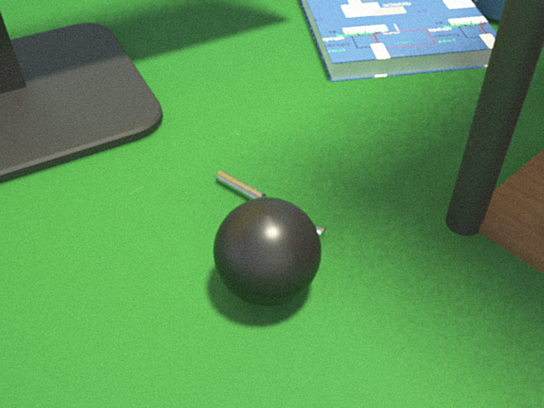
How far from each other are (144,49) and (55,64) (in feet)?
0.245

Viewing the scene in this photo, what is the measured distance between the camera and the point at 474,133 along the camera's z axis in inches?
12.55

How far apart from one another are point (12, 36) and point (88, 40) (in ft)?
0.260

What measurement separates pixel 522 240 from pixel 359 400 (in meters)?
0.139

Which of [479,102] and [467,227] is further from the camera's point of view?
[467,227]

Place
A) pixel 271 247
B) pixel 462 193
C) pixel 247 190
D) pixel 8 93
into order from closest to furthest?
pixel 271 247 → pixel 462 193 → pixel 247 190 → pixel 8 93

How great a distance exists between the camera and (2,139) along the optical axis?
16.48 inches

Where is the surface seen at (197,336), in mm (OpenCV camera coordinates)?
(-39, 69, 318)

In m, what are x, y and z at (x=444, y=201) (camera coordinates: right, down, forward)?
(0.109, -0.001, 0.386)

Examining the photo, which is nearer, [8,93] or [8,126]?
[8,126]

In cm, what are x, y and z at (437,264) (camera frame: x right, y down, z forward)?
(9.5, 3.5, 35.0)

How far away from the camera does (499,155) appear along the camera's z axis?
0.321 m

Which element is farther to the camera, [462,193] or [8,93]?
[8,93]

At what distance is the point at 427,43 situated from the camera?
0.487 metres

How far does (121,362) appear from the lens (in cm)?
30.7

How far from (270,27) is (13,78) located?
0.721 feet

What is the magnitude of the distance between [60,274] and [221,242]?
0.106m

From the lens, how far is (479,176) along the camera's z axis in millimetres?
332

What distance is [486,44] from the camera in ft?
1.592

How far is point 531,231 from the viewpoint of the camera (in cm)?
35.6

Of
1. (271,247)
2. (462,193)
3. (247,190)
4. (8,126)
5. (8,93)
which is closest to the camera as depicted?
(271,247)

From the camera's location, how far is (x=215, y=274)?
0.347 meters

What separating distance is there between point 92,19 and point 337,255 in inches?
13.66
